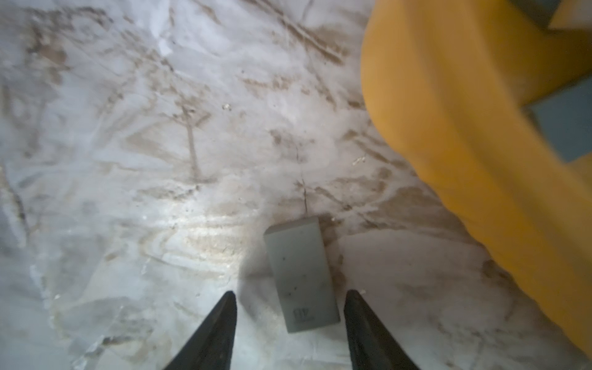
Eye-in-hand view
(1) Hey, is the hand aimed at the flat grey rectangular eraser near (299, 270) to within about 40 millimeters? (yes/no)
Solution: yes
